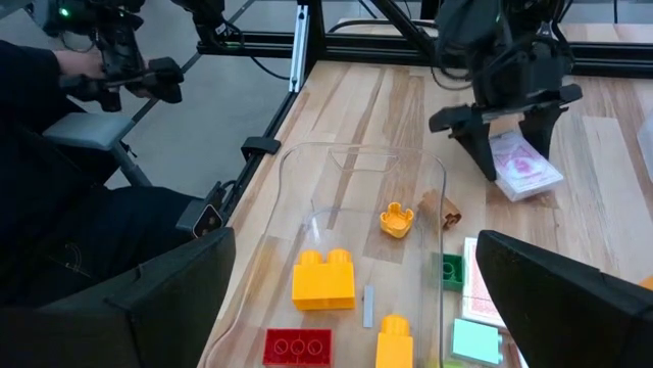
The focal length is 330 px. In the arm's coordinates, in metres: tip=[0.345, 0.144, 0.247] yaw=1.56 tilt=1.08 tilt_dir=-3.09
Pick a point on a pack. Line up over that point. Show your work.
Pack: at (525, 169)
Spot straight below the gripper: below the image
Offset right in the image ≈ 0.212 m
Offset up in the image ≈ 0.226 m
Image right, in the arm's axes = (cos(yaw), sin(yaw)) = (cos(1.56), sin(1.56)) = (0.011, 1.000)
Image up, in the arm's axes = (-sin(yaw), cos(yaw)) = (-1.000, 0.011)
Move = offset right · image right + offset up · image up = 0.212 · (0.011, 1.000) + 0.226 · (-1.000, 0.011) = (-0.224, 0.214) m
Goal = tip + move = (0.345, 0.144) + (-0.224, 0.214) = (0.121, 0.358) m
Distance to move = √((-0.224)² + 0.214²) = 0.310 m
Lined up before the move (within 0.02 m)? 0.310 ≥ 0.02, so no
